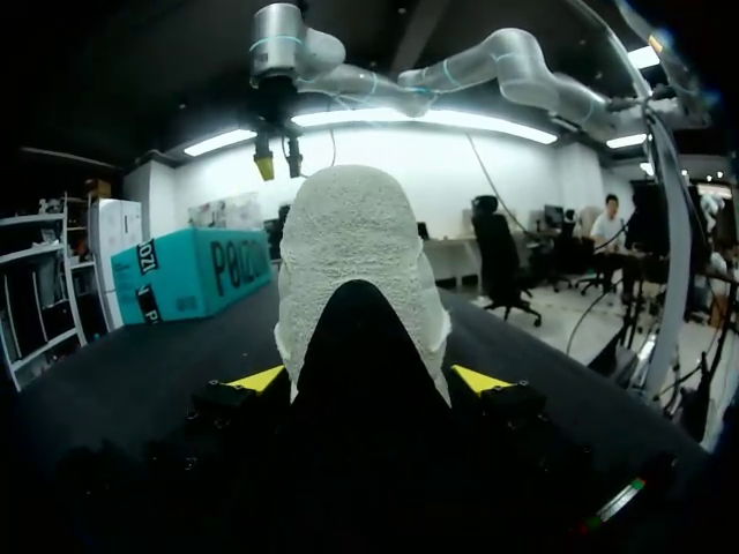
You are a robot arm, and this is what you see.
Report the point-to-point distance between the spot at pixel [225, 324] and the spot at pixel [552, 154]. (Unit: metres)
5.30 metres
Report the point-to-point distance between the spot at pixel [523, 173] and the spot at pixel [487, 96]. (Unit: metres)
1.48 metres
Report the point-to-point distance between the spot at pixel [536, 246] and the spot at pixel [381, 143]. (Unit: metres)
2.40 metres
